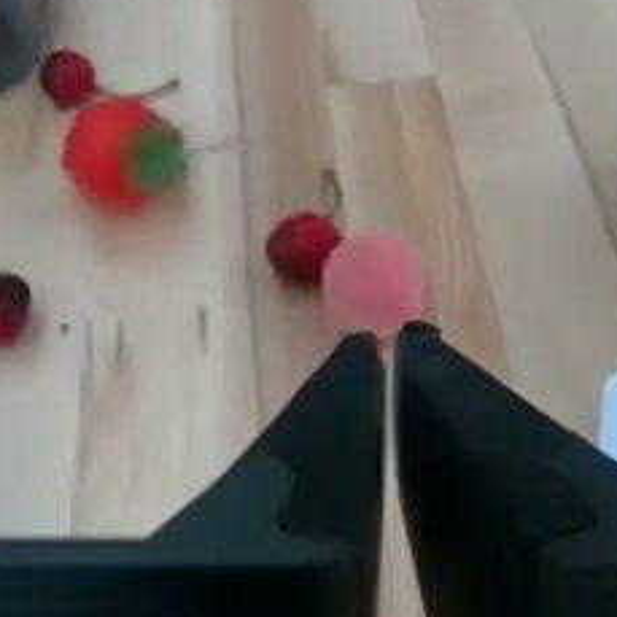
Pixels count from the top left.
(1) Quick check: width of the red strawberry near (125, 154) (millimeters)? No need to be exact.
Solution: About 38 millimeters
